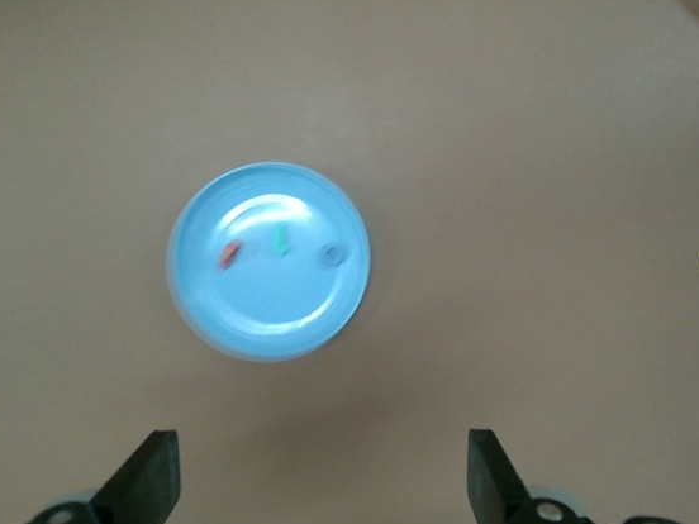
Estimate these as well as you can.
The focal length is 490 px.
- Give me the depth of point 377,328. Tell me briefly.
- Approximately 536 millimetres.
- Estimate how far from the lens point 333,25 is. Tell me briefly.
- Roughly 511 millimetres from the viewpoint.
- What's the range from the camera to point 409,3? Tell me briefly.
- Approximately 516 millimetres.
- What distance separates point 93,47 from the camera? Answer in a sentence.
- I'd say 492 millimetres.
